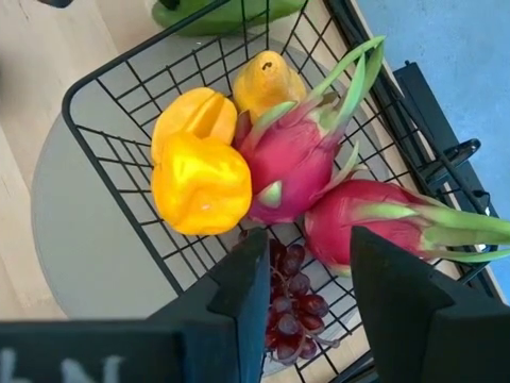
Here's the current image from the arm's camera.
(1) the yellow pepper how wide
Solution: about 7.6 centimetres
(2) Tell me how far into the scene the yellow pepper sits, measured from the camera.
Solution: about 24.2 centimetres
